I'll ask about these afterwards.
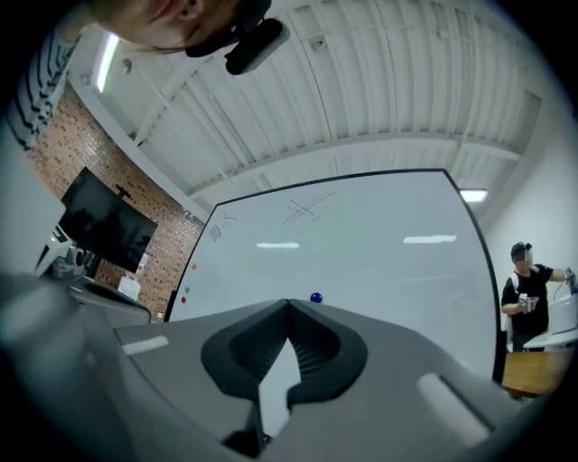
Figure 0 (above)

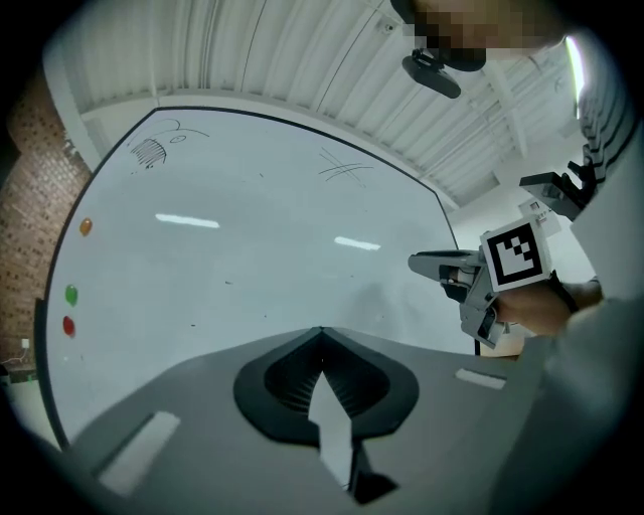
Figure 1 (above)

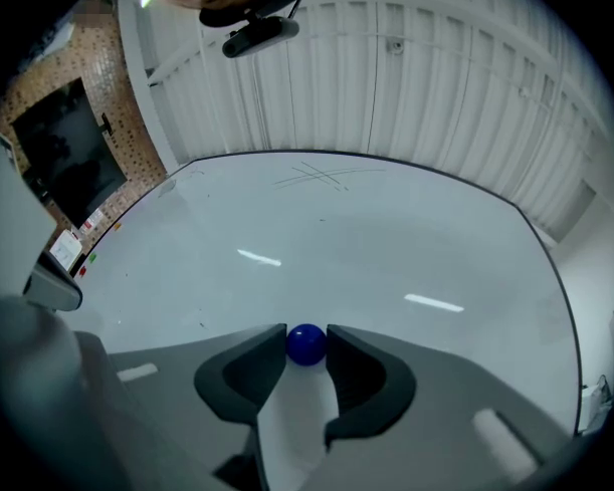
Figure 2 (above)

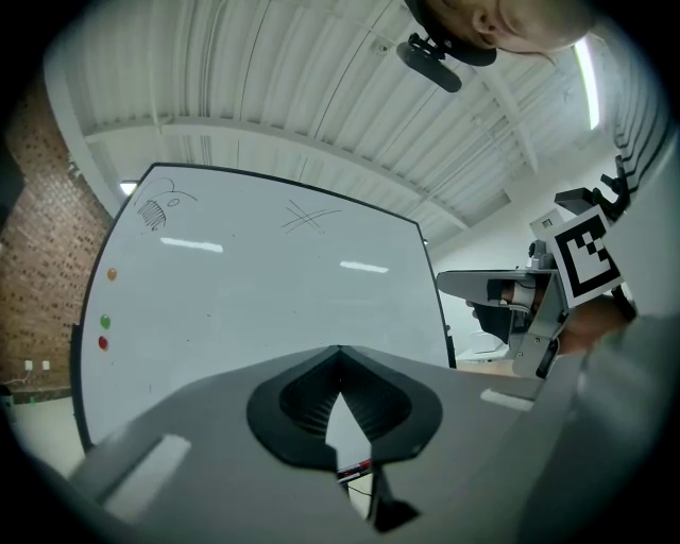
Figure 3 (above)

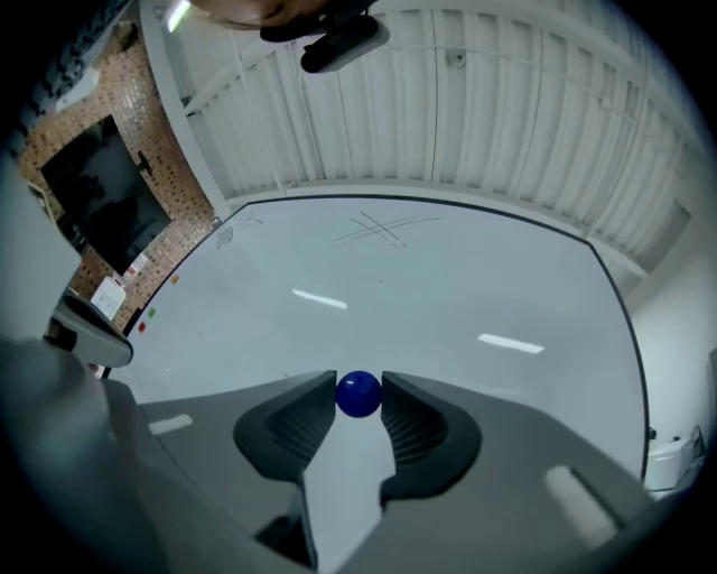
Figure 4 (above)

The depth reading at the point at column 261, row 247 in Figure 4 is 34.1 centimetres.
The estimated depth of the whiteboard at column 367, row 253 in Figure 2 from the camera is 14.6 centimetres.
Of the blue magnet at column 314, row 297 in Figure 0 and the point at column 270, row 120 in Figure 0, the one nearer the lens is the blue magnet at column 314, row 297 in Figure 0.
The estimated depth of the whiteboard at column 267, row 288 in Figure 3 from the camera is 35.1 centimetres.
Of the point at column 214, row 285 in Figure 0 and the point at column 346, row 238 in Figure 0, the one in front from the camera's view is the point at column 346, row 238 in Figure 0.
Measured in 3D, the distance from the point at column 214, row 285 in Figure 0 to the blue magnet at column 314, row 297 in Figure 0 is 37.1 centimetres.
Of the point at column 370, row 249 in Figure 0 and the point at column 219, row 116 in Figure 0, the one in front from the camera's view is the point at column 370, row 249 in Figure 0.
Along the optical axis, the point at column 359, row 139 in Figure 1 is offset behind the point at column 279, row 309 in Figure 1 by 112.0 centimetres.
